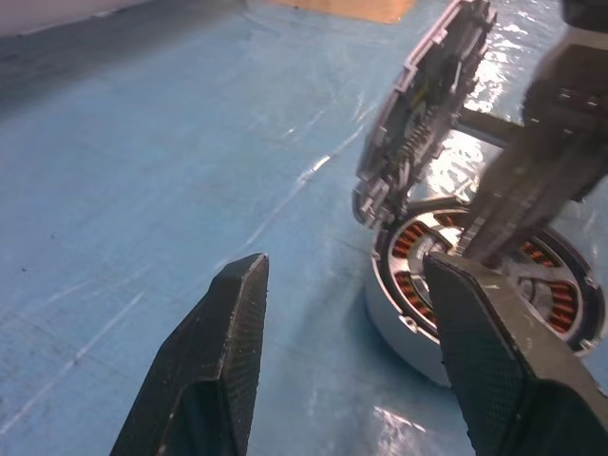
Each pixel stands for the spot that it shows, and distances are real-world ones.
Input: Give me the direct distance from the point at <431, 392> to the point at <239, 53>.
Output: approximately 38.4 centimeters
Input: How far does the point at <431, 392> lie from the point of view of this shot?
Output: approximately 14.6 centimeters
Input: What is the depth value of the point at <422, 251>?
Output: approximately 16.4 centimeters
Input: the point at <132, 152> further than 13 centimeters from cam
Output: yes
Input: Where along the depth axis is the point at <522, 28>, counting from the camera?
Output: approximately 50.5 centimeters
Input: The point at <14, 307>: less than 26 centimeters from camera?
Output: yes
